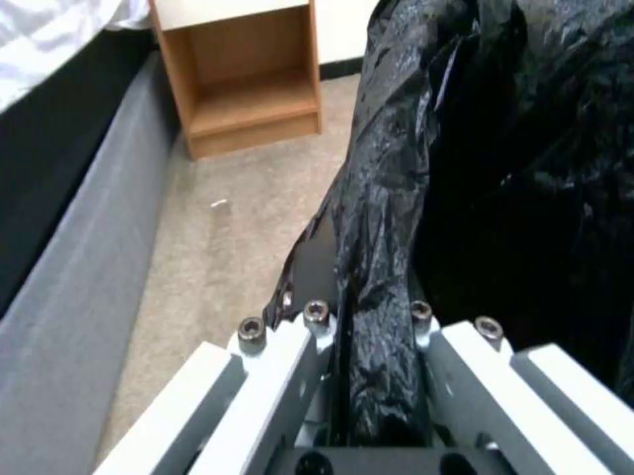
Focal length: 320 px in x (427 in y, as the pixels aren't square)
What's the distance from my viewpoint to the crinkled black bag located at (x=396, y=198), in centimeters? It's roughly 10.5 cm from the lens.
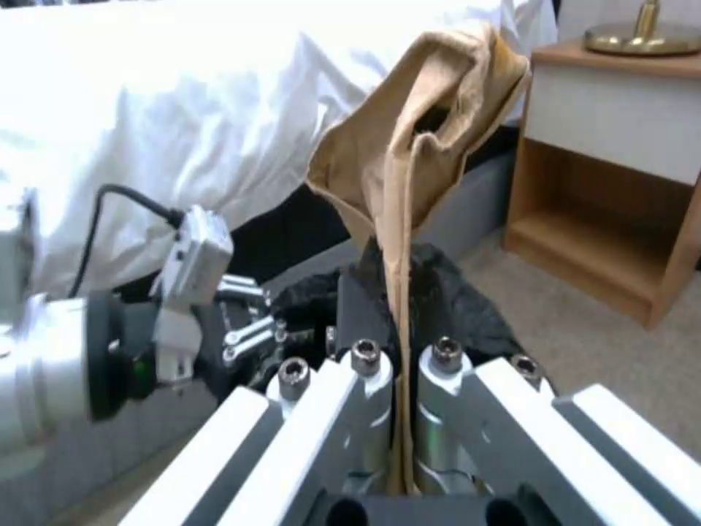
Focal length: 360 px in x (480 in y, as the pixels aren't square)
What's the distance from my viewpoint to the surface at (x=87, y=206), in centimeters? It's roughly 45.0 cm from the lens.
